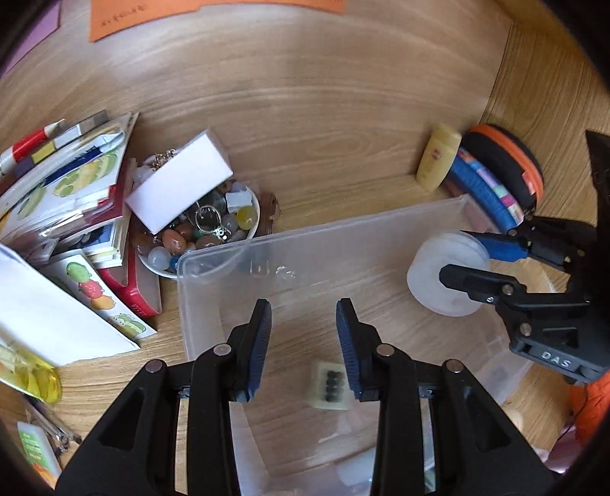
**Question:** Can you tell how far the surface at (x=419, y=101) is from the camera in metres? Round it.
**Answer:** Roughly 0.23 meters.

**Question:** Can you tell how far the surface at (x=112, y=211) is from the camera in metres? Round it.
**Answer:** Roughly 0.09 meters.

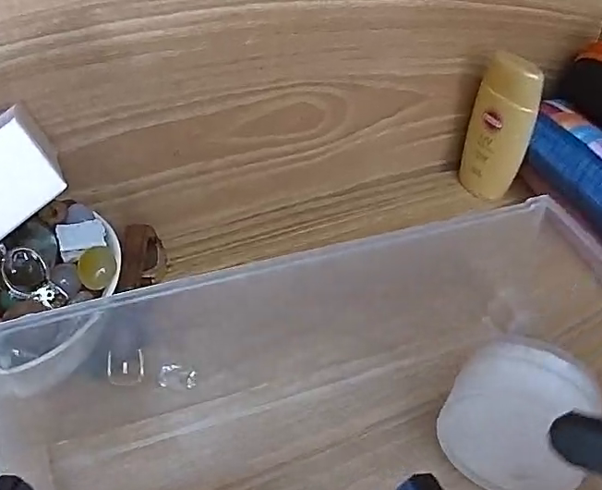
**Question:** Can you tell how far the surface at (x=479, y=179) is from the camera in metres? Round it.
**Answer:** Roughly 0.39 meters.

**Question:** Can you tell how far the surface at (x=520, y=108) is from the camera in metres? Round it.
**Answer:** Roughly 0.34 meters.

